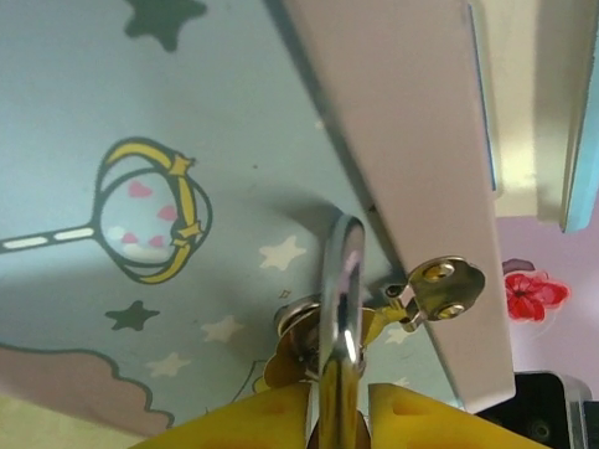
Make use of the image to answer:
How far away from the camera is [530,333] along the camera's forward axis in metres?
0.619

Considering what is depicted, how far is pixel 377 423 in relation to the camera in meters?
0.073

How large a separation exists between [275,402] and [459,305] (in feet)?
0.122

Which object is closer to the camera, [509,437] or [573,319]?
[509,437]

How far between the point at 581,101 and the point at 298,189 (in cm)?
22.6

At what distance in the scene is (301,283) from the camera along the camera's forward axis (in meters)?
0.080

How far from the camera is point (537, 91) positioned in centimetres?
24.9

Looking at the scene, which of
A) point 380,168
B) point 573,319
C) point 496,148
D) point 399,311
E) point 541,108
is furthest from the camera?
point 573,319

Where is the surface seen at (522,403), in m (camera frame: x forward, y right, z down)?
(0.180, 0.086, 0.069)

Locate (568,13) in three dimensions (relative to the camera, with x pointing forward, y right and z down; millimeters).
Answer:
(198, 114, -90)

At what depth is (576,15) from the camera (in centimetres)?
19.6

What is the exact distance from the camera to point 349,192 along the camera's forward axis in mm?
68

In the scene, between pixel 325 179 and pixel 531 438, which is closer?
pixel 325 179

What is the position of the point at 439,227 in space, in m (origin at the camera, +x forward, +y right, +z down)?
(0.073, 0.021, 0.000)

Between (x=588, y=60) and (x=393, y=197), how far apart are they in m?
0.196

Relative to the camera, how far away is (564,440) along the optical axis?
0.163 metres

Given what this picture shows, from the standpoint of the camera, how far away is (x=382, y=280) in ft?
0.271

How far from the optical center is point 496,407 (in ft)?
0.613

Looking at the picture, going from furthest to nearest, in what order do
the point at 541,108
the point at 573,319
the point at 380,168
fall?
the point at 573,319 > the point at 541,108 > the point at 380,168

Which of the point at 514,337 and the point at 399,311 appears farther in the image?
the point at 514,337

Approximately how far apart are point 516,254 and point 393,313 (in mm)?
638

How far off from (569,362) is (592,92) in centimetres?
48.1
